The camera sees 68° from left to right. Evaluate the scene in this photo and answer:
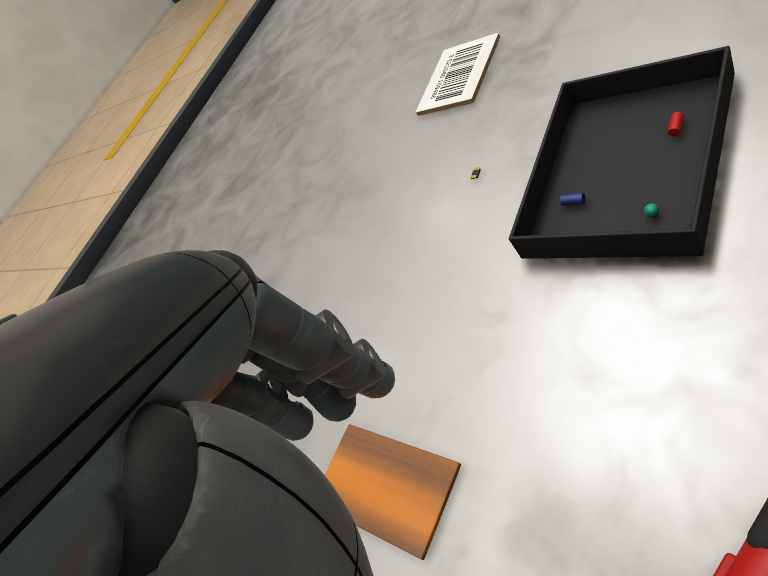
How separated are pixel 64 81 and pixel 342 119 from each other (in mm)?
5896

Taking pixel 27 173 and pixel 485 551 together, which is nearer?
pixel 485 551

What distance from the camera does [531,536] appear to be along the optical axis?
0.310m

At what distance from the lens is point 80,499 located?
0.222 ft

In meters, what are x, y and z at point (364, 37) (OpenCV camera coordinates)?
(-0.028, -0.357, 0.814)

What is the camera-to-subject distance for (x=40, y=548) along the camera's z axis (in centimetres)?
6.1

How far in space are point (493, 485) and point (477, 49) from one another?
0.463 meters

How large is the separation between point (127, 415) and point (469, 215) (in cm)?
42.2

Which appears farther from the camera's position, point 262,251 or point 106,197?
point 106,197

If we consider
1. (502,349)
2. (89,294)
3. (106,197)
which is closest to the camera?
(89,294)

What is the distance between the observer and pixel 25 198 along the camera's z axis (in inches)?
200.67

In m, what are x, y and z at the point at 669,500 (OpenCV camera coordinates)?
(0.141, 0.105, 0.283)

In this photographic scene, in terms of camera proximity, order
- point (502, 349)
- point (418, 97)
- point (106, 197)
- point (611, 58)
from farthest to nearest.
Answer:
point (106, 197), point (418, 97), point (611, 58), point (502, 349)

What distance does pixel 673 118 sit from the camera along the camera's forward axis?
1.319 ft

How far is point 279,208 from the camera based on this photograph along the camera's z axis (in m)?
0.672

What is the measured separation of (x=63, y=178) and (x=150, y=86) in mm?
1051

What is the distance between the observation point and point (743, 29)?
42.7 cm

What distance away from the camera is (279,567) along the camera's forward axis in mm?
85

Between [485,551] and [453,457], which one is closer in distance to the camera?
[485,551]

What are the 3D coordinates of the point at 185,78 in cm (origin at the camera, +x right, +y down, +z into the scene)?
(-150.9, -159.3, 434.4)

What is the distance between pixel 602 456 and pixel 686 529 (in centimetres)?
5.2

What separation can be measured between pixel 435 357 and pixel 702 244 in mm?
187

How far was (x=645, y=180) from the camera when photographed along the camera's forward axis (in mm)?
396
